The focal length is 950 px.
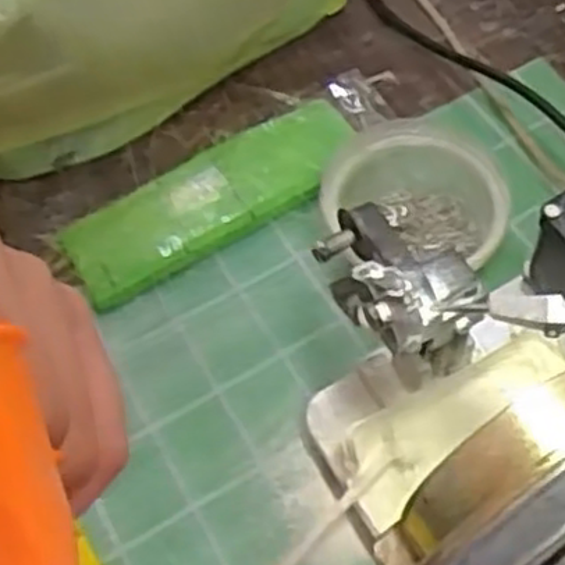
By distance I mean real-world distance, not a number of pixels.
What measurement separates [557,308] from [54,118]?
33.1cm

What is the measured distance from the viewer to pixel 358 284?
38.8 centimetres

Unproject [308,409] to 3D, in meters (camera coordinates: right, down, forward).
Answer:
(0.013, 0.062, 0.476)

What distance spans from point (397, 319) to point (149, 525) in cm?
18.1

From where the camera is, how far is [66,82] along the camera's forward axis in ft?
1.733

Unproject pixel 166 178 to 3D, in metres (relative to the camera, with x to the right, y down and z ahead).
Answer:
(-0.068, -0.061, 0.559)

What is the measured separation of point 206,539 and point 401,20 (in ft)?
1.164

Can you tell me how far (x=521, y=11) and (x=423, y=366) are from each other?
30.8 cm

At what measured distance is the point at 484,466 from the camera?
28.7 cm

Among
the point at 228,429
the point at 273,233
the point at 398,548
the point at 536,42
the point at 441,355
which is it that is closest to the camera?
the point at 398,548

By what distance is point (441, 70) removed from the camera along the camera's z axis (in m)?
0.601

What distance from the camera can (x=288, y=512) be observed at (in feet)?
1.547

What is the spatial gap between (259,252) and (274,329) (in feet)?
0.151

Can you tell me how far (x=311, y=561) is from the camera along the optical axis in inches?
17.87

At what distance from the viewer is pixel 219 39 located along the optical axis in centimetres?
57.1

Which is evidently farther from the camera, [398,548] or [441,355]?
[441,355]

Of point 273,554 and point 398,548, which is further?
point 273,554

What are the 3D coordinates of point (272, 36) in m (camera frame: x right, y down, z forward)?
(-0.007, -0.156, 0.599)

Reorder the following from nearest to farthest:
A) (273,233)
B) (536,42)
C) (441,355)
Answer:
(441,355), (273,233), (536,42)

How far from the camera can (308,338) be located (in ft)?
1.693

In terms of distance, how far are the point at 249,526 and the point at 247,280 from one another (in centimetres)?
13.4

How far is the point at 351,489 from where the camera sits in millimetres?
446

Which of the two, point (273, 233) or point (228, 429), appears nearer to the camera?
point (228, 429)
